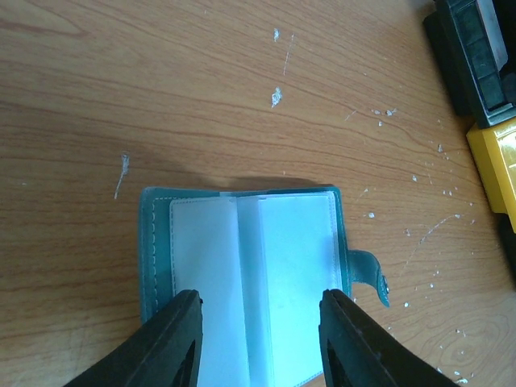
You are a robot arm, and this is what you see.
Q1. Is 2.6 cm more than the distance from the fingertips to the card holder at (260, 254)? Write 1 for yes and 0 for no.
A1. 0

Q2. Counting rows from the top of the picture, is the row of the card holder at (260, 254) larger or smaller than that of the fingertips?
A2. smaller

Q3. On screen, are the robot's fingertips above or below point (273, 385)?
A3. above

